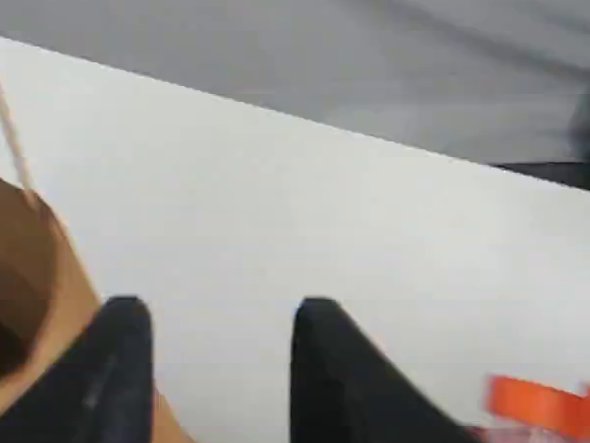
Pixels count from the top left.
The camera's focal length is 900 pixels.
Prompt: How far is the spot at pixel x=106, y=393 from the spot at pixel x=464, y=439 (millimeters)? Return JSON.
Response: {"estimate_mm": 34}

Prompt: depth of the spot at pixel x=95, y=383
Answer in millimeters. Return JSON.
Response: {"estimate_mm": 90}

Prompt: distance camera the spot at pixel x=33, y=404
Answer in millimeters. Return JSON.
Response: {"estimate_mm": 86}

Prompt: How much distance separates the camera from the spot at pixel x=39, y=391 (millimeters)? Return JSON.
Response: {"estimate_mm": 89}

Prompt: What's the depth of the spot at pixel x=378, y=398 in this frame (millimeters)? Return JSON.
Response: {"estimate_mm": 91}

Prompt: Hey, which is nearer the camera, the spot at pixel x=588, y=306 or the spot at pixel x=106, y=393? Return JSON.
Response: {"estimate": "spot at pixel x=106, y=393"}

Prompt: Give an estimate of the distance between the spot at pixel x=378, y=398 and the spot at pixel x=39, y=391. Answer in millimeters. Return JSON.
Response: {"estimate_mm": 33}

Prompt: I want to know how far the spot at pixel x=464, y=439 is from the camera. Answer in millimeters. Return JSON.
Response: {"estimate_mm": 83}

